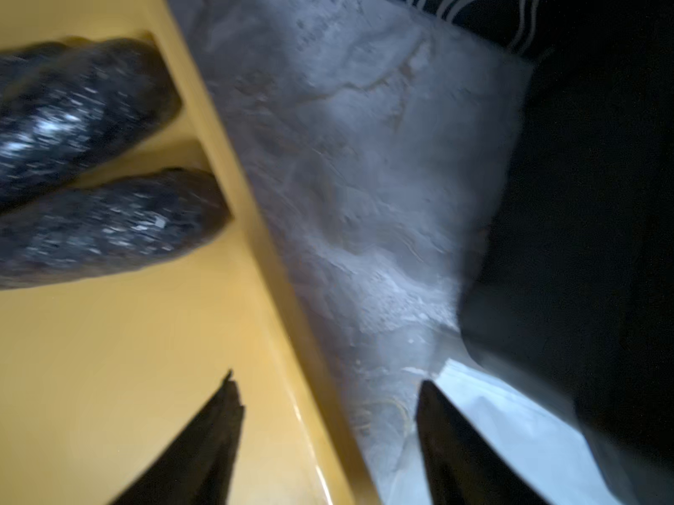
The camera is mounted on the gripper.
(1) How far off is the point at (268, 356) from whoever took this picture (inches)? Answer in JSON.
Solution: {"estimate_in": 6.1}
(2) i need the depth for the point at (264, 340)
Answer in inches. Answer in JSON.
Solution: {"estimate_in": 6.1}
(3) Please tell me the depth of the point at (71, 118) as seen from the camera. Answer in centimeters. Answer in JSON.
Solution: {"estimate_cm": 11.3}
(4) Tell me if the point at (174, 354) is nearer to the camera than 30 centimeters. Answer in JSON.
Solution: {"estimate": true}
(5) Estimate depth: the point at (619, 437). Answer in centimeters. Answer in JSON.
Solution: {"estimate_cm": 6.9}
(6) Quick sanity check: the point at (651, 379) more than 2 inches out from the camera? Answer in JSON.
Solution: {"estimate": true}
